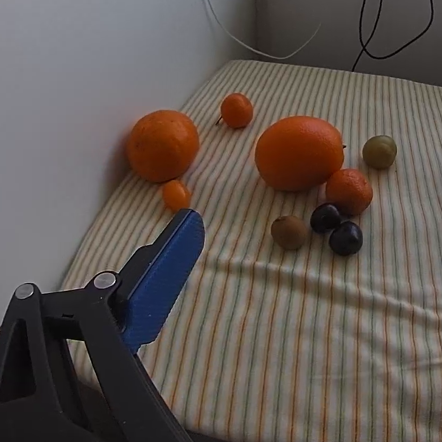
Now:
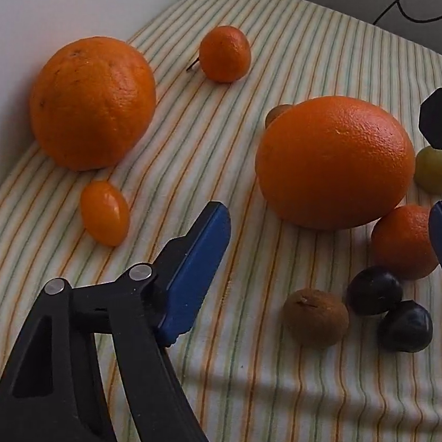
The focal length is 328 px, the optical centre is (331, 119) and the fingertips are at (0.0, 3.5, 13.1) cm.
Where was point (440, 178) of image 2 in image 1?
[380, 157]
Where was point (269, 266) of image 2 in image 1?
[267, 212]
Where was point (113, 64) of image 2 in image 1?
[172, 121]
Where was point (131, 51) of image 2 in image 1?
[181, 115]
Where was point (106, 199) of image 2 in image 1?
[178, 189]
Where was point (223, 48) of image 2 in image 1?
[233, 106]
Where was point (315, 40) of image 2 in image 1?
[298, 90]
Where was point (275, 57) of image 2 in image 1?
[271, 106]
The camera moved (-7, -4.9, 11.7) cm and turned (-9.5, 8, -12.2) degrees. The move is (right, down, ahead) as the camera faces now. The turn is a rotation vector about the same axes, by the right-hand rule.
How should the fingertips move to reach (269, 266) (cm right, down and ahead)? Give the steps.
In image 1: (267, 212)
Lens distortion: large, but it mostly cancels out here
With the camera's turn undone = (267, 212) rotated by (9.5, -8, 12.2) degrees = (208, 138)
Parallax in y = 138 - 266 = -128 px
Pixels from centre = 138 - 119 = 19 px
Depth = (focal length × move down - pixels from centre × move ahead) / parallax = (328 × (-4.9) - 19 × 11.7) / (-128) = (-1607.2 - 222.3) / (-128) = -1829.5 / (-128) = 14.3 cm
Right of the camera ≈ -2.9 cm
Down from the camera ≈ 7.0 cm
From the fingertips = (right, down, depth) - fingertips = (-2.9, 7.0, 14.3) - (0.0, 3.5, 13.1) = (-2.9, 3.5, 1.2) cm
Between the fingers? no
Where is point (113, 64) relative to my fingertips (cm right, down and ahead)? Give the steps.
In image 1: (172, 121)
Lens distortion: too large to triangulate
Depth ≈ 12.4 cm
Right of the camera ≈ -9.9 cm
Down from the camera ≈ -2.5 cm
From the fingertips = (right, down, depth) - fingertips = (-9.9, -2.5, 12.4) - (0.0, 3.5, 13.1) = (-9.9, -6.0, -0.7) cm
Between the fingers? no
